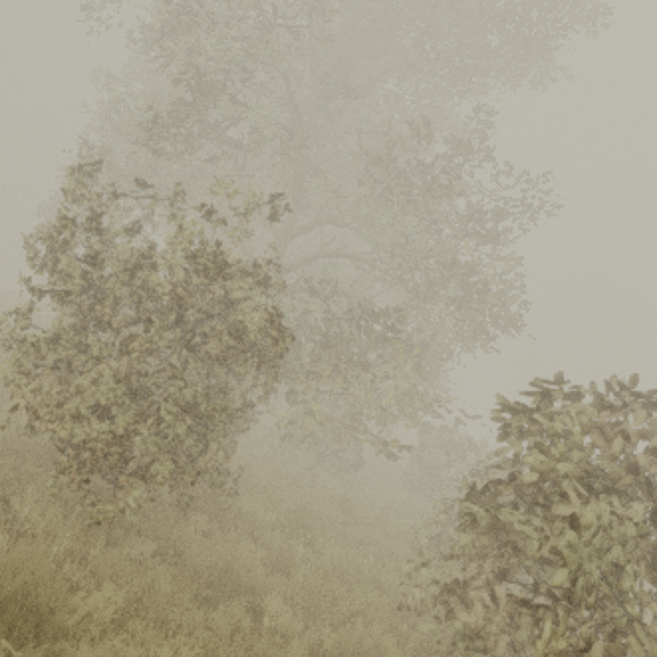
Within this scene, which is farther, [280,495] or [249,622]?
[280,495]

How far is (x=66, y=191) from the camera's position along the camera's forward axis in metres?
7.16

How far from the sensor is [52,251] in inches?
306

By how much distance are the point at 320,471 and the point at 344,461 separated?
223cm

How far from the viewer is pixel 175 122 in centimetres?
1146

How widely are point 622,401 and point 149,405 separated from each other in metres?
4.90

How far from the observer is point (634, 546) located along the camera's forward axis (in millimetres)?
5339

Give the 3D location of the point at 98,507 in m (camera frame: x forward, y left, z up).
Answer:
(6.29, 2.23, -1.66)

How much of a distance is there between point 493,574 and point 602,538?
1.64 m

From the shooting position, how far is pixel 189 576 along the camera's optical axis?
6943 millimetres

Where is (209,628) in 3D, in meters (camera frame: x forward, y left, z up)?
(6.49, 1.16, -2.79)

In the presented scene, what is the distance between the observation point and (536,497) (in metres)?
6.69

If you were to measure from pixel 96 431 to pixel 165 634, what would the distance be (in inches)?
77.4

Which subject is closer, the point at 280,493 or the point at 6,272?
the point at 280,493

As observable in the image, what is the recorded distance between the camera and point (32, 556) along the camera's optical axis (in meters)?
4.75

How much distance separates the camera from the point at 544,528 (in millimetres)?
5403

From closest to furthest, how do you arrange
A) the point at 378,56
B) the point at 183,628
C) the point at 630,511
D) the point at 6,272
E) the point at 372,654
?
1. the point at 630,511
2. the point at 183,628
3. the point at 372,654
4. the point at 378,56
5. the point at 6,272

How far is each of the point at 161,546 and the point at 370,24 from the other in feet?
49.7

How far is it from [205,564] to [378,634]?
183 centimetres

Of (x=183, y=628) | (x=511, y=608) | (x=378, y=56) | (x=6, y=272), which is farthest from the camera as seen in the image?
(x=6, y=272)

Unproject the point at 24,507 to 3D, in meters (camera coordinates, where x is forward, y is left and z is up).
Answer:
(6.70, 3.14, -1.78)

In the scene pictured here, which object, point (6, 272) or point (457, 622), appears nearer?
point (457, 622)
